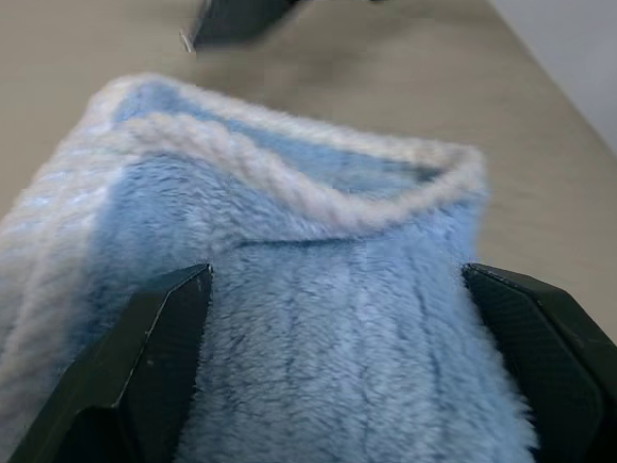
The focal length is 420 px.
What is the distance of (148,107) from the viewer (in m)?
0.109

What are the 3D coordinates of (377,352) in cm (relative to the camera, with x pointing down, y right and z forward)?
(2.4, 1.3, 8.2)

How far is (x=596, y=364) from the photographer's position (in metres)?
0.064

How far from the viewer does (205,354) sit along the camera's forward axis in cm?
8.7

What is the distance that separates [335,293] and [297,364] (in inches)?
0.70

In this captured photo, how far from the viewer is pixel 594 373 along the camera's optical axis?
63 mm

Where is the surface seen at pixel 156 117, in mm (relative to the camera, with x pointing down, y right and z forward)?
(-28, -38, 104)

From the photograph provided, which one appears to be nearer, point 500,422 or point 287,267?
point 500,422

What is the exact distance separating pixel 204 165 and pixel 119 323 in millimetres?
48

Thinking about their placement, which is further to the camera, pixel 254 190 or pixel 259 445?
pixel 254 190

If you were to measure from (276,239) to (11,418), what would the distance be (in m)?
0.064

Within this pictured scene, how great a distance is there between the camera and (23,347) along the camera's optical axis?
0.076 metres

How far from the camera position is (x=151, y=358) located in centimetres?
6.4

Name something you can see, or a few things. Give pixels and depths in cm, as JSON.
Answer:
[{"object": "fluffy towel", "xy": [330, 335], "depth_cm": 8.6}]

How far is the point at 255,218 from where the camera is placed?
0.105 meters

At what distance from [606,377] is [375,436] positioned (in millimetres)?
37

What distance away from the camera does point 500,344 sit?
0.086 meters
